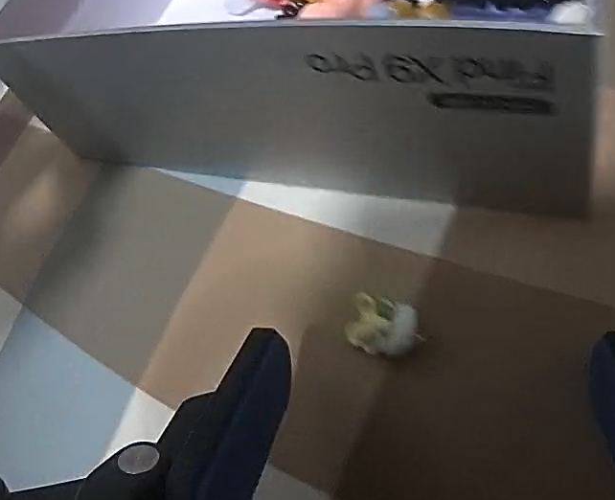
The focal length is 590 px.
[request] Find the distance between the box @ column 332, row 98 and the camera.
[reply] 12.1 cm
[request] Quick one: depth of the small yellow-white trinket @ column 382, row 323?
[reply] 13.2 cm
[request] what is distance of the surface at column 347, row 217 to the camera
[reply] 15.6 cm
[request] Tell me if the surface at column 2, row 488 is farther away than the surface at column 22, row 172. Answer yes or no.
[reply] No
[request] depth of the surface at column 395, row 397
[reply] 13.0 cm
